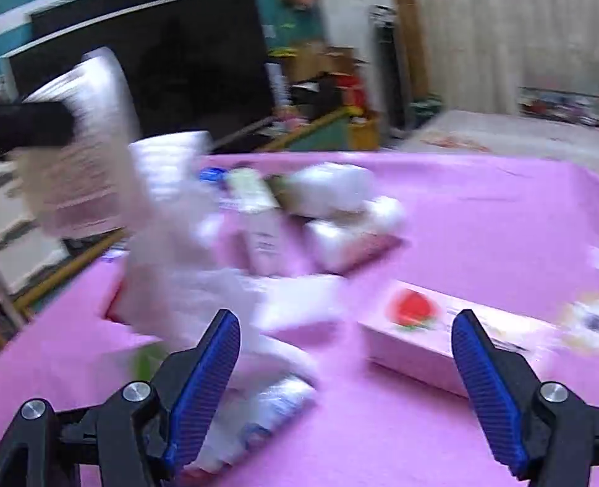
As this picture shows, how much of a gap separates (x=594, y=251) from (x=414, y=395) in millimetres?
213

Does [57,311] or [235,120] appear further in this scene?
[235,120]

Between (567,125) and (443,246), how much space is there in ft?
7.099

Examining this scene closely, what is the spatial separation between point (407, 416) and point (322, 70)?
2347 millimetres

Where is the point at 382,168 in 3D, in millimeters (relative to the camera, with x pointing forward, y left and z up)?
(485, -109, 99)

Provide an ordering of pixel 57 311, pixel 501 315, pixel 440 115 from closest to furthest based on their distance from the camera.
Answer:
pixel 501 315 < pixel 57 311 < pixel 440 115

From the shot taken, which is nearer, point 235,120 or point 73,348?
point 73,348

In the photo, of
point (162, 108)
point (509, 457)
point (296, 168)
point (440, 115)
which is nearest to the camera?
point (509, 457)

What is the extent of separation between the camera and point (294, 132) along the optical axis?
6.719ft

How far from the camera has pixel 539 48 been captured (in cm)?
204.7

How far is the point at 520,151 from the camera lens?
1633 mm

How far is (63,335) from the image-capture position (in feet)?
1.228

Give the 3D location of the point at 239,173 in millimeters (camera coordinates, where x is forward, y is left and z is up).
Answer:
(428, 70, 79)

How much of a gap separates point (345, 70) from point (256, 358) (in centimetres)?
244.3

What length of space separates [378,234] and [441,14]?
9.184ft

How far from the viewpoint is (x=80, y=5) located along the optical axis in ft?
4.464

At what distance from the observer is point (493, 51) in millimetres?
2257

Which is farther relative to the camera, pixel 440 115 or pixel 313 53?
pixel 440 115

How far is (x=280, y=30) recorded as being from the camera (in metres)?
2.336

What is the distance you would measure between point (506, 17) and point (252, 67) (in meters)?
1.828

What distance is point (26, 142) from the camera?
124 millimetres

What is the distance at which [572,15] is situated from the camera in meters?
1.737

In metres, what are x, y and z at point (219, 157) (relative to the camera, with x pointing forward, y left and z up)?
(0.662, 0.146, 0.152)
